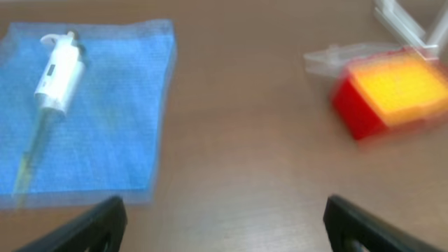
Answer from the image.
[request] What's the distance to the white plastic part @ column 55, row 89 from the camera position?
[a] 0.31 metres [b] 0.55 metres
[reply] [a] 0.31 metres
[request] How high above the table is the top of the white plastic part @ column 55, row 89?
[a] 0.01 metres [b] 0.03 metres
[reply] [b] 0.03 metres
